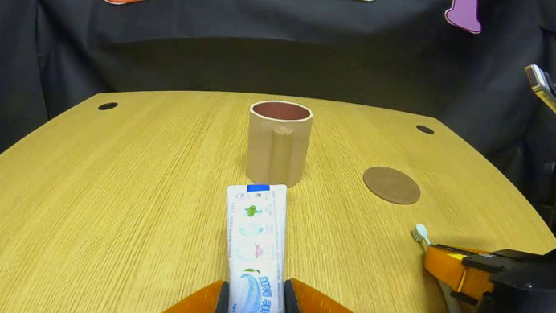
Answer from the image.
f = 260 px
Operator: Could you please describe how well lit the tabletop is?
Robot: The tabletop is brightly and clearly lit.
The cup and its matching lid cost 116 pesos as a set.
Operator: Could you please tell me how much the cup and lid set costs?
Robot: The set costs 116 pesos.
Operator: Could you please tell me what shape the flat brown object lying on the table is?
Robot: It is round, like a flat disc.
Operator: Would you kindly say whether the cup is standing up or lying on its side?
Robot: Standing upright
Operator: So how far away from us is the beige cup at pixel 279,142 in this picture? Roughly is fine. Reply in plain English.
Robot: 268 mm or so.
